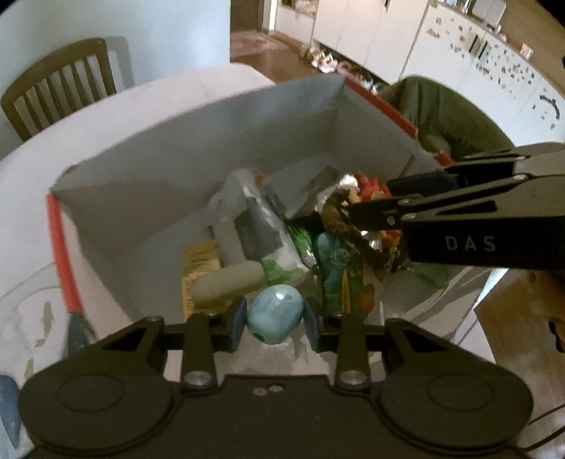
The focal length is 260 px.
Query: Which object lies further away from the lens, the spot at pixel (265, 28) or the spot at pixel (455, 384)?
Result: the spot at pixel (265, 28)
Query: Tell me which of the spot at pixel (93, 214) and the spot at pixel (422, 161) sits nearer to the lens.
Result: the spot at pixel (93, 214)
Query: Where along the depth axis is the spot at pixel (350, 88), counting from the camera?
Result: 22.2 cm
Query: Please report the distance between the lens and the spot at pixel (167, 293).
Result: 20.9 cm
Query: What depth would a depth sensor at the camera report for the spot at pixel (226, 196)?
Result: 22.0 cm
